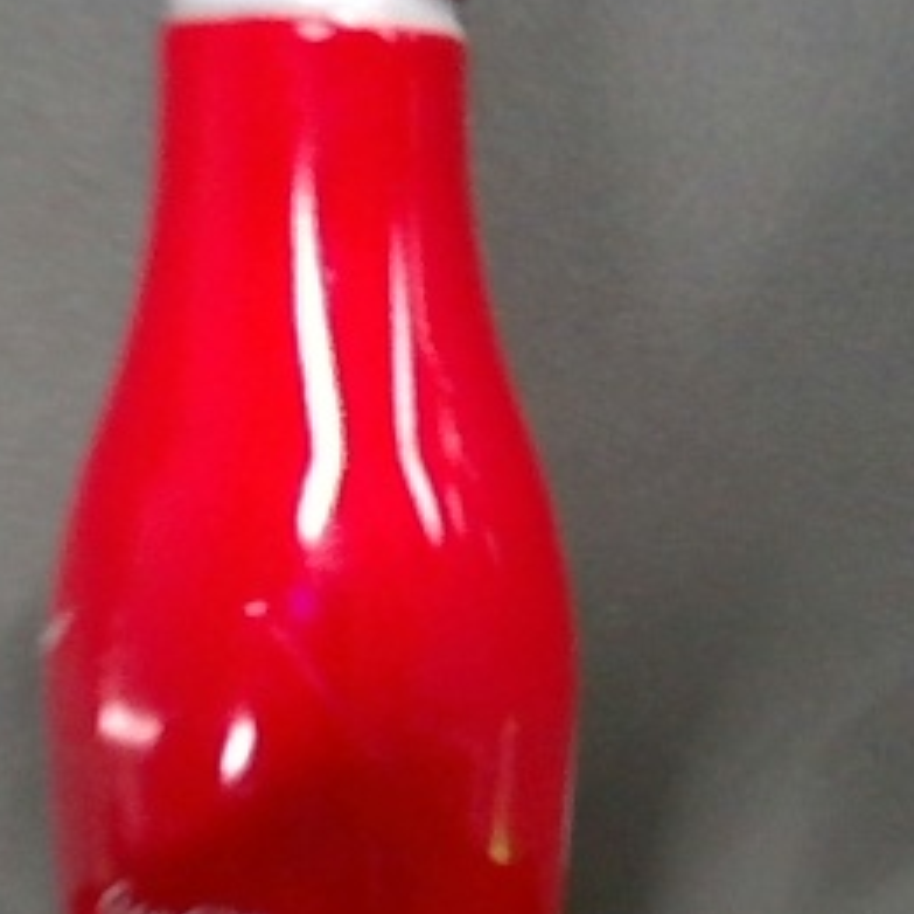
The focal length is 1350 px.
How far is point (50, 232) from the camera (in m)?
0.15
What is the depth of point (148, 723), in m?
0.11
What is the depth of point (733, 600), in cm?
16.2
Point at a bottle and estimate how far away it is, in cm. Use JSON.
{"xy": [306, 632], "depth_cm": 10.6}
